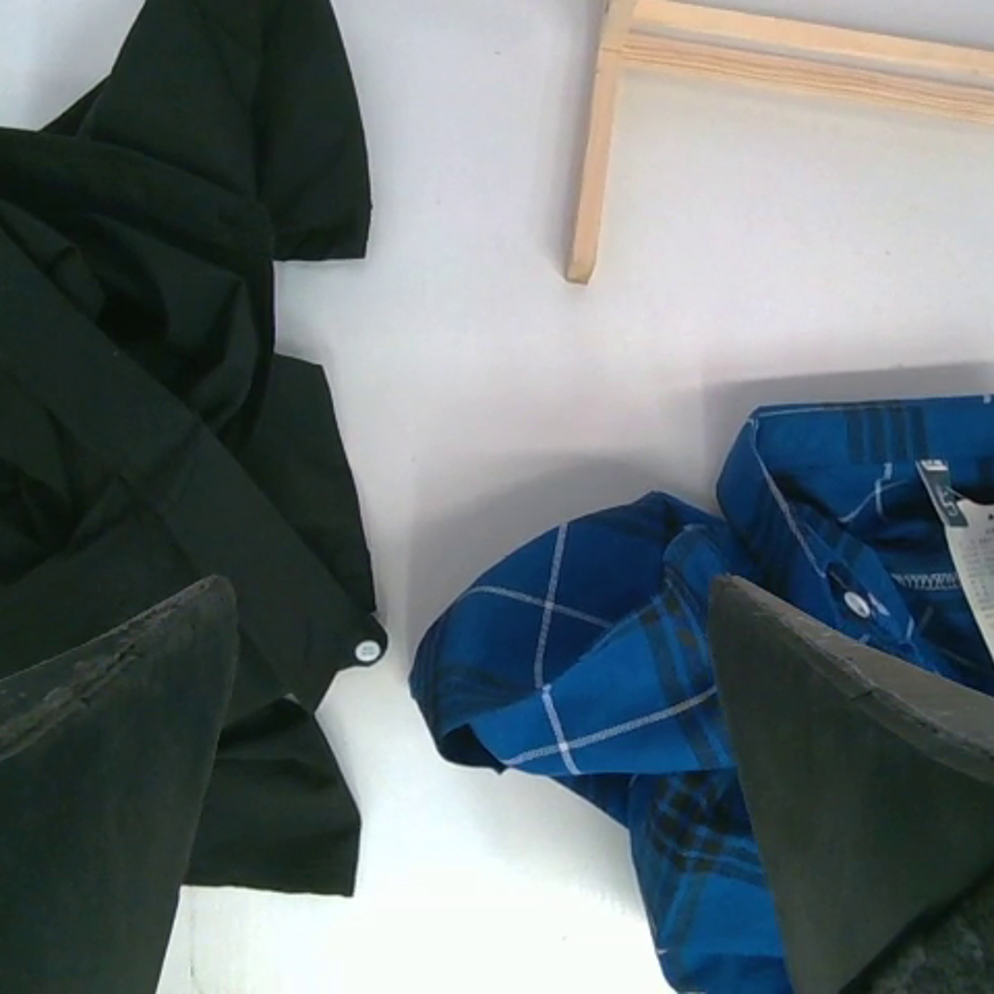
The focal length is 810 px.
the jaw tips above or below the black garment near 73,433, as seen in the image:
below
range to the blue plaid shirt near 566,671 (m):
0.304
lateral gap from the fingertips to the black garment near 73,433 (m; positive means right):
-0.155
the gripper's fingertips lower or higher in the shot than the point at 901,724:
higher
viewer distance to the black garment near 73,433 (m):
0.310
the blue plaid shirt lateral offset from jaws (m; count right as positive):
+0.034
